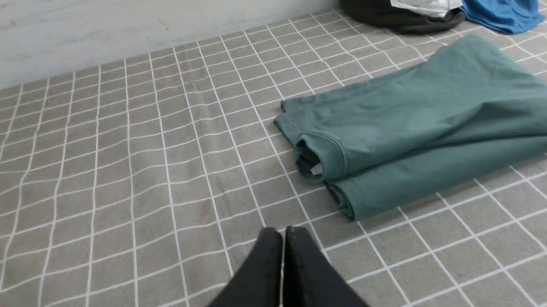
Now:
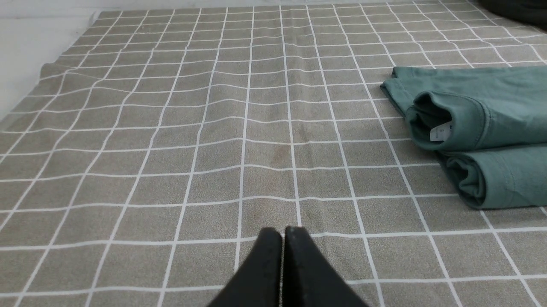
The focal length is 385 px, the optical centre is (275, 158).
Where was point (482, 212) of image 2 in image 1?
[358, 222]
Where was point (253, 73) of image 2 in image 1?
[165, 131]
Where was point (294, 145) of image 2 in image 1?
[214, 198]
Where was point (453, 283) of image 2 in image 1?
hidden
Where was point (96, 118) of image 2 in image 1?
[35, 215]
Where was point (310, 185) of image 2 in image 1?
[233, 233]
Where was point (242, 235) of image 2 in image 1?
[189, 293]
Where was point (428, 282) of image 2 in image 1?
hidden
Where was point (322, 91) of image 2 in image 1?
[228, 137]
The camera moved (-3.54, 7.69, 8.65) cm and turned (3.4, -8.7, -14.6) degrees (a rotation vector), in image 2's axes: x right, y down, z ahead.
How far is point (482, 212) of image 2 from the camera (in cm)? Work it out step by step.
In image 1: (358, 222)
Lens distortion: small
With the camera's turn undone = (358, 222) rotated by (-3.4, 8.7, 14.6) degrees = (399, 277)
Shift in x = 399 − 482 = -83 px
Pixels from centre = 399 − 275 = 124 px
Depth = (focal length × move right − pixels from centre × move ahead) ÷ shift = (385 × (-3.54) − 124 × 8.65) ÷ (-83) = (-1362.9 − 1072.6) ÷ (-83) = -2435.5 ÷ (-83) = 29.3 cm
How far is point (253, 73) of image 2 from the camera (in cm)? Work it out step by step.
In image 1: (165, 131)
Lens distortion: small
With the camera's turn undone = (165, 131) rotated by (-3.4, 8.7, 14.6) degrees = (233, 135)
Shift in y = 135 − 73 = 62 px
Pixels from centre = 135 − 158 = -23 px
Depth = (focal length × move down − pixels from centre × move ahead) ÷ shift = (385 × 7.69 − (-23) × 8.65) ÷ 62 = (2960.65 − (-198.95)) ÷ 62 = 3159.6 ÷ 62 = 51.0 cm
